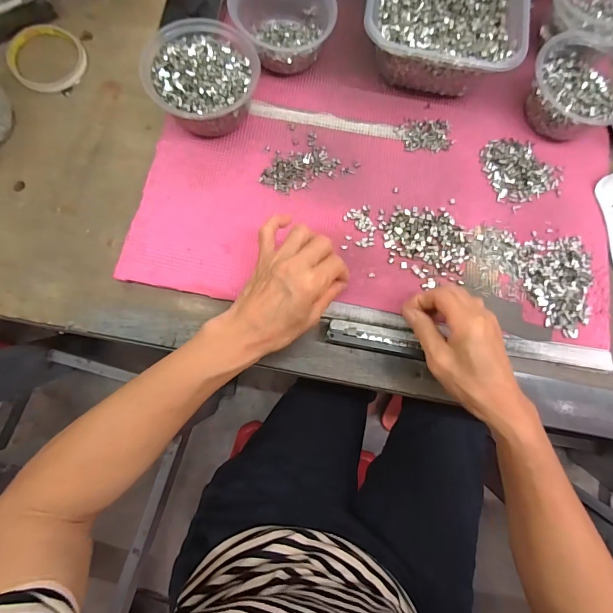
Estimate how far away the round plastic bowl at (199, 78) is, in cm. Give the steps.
Opposite edges: (140, 73), (260, 73)
True span ≈ 13.1 cm
Span in pixels = 260 − 140 = 120 px
Focal length ≈ 380 px
Distance = focal length × true span / span in pixels = 380 × 13.1 / 120 = 41.5 cm
